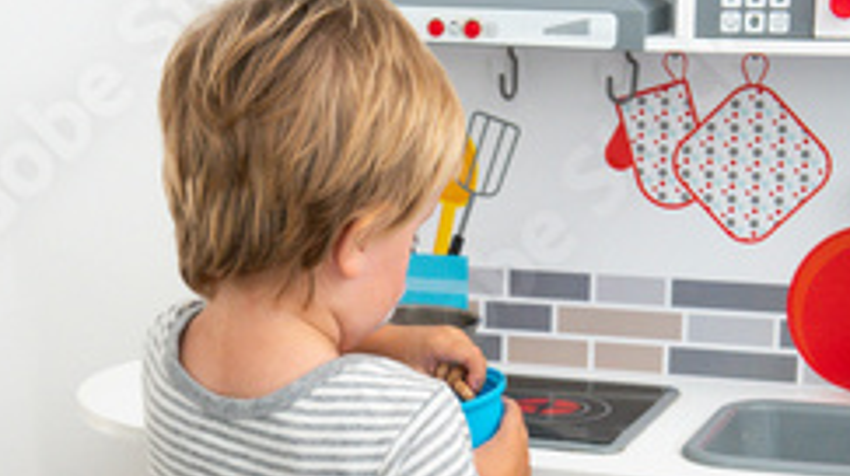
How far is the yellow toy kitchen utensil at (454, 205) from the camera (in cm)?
235.2
